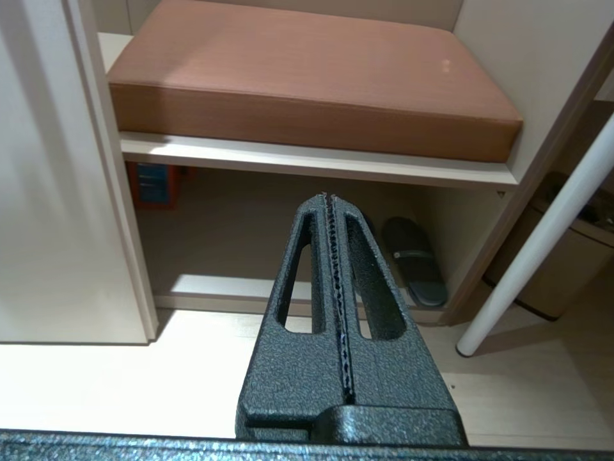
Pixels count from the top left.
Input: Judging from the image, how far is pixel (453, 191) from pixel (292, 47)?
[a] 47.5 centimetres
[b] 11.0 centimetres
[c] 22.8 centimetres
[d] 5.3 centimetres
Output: [a] 47.5 centimetres
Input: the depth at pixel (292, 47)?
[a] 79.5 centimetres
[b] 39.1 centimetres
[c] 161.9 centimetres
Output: [a] 79.5 centimetres
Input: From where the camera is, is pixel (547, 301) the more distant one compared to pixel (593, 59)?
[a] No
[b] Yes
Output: [b] Yes
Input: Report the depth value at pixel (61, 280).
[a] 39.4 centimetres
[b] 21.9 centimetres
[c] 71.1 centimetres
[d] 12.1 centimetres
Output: [c] 71.1 centimetres
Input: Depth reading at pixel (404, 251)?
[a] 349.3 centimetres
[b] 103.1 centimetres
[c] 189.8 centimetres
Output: [b] 103.1 centimetres
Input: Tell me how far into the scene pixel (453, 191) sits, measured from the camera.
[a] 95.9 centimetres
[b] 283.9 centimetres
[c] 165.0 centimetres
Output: [a] 95.9 centimetres
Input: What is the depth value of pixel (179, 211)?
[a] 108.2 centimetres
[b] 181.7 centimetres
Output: [a] 108.2 centimetres
